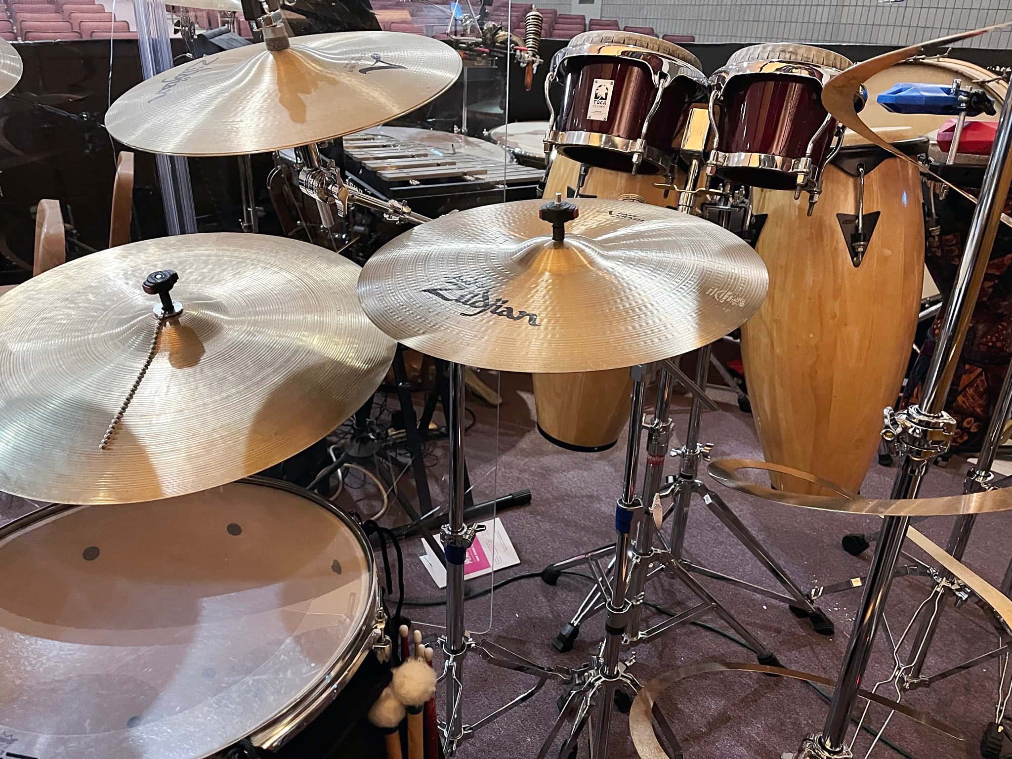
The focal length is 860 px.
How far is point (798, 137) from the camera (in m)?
1.390
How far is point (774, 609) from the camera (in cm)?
188.5
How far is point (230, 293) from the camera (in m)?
1.254
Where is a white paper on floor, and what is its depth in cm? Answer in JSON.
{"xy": [477, 554], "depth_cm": 199.8}
